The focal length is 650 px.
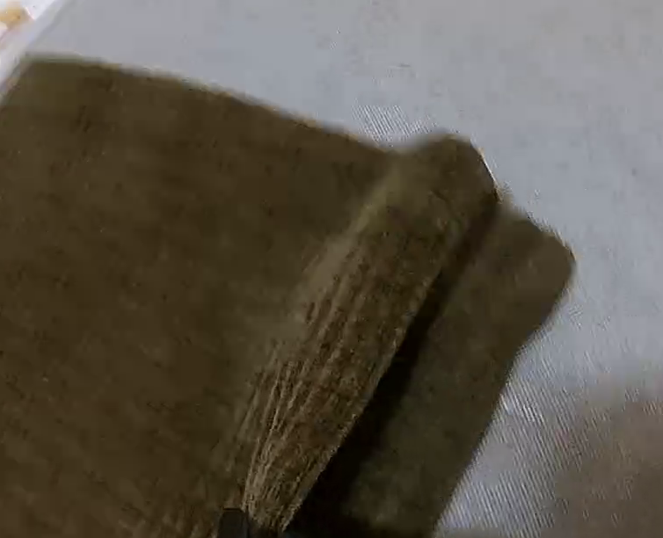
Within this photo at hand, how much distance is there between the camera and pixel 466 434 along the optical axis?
0.177 metres

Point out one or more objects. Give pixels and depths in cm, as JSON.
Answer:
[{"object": "sheet", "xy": [492, 3], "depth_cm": 26.6}, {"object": "pants", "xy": [63, 328], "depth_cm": 19.6}]

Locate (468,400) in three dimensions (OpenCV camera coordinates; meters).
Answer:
(0.039, 0.036, 0.179)

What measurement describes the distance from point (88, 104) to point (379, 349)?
7.38 inches

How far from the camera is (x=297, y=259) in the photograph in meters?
0.191

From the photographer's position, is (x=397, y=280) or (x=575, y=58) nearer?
(x=397, y=280)

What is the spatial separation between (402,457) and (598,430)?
6.0 cm

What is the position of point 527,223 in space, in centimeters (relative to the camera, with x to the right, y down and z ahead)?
(6.3, -1.6, 20.6)

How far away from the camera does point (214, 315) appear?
187 millimetres

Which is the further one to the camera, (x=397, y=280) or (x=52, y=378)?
(x=52, y=378)

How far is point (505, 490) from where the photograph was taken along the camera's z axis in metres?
0.172

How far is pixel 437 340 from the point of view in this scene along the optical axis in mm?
177

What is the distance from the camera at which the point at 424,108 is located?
0.244m

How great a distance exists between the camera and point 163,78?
273mm

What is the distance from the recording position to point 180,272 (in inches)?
7.77

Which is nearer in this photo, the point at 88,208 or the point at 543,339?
the point at 543,339

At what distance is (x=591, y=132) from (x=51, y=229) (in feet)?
0.641

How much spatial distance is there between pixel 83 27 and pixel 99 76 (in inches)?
2.78
